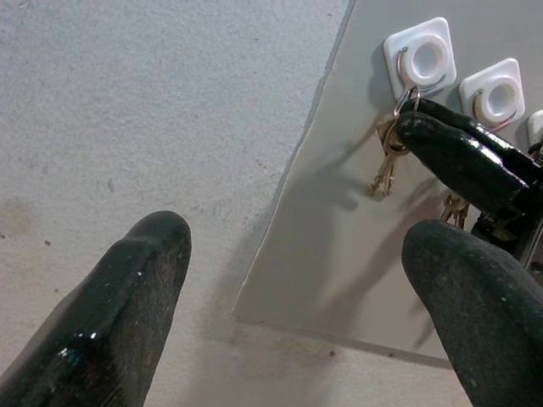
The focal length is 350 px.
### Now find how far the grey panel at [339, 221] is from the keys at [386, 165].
From the keys at [386, 165] to the grey panel at [339, 221] it is 48 mm.

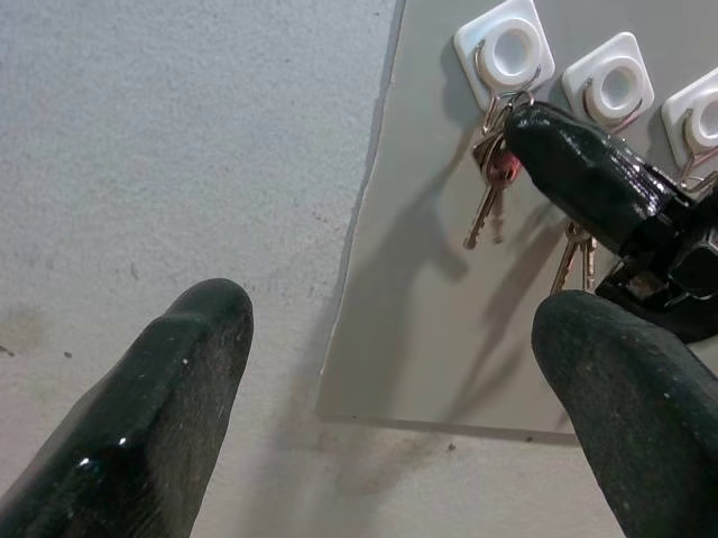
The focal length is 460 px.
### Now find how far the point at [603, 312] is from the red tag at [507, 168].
From the red tag at [507, 168] to the point at [603, 312] it is 138 mm.

